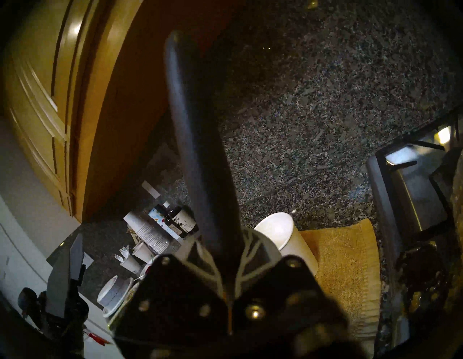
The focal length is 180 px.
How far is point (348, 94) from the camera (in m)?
0.357
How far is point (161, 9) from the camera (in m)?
0.191
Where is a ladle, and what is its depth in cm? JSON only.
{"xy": [197, 140], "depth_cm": 7.6}
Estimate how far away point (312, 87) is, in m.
0.381
